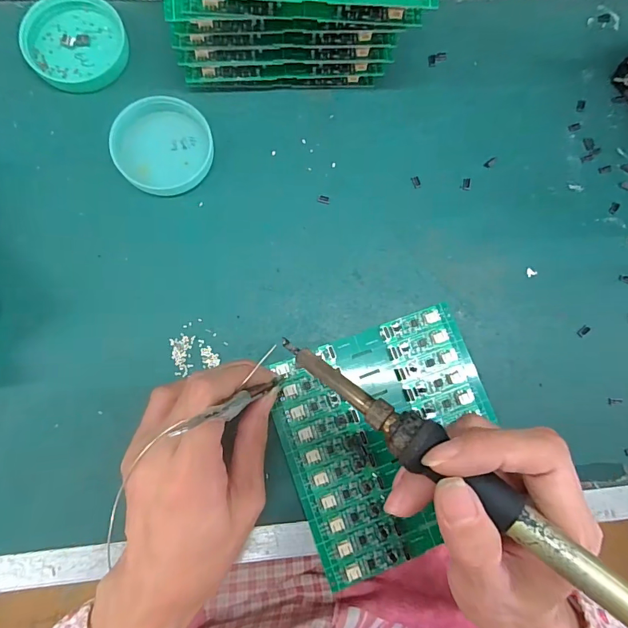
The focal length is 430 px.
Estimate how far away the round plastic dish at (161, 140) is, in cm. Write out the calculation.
Edges: (108, 146), (213, 146)
Real span ≈ 7.1 cm
Span in the image = 213 − 108 = 105 px
Distance = focal length × real span / span in the image = 430 × 7.1 / 105 = 29.1 cm
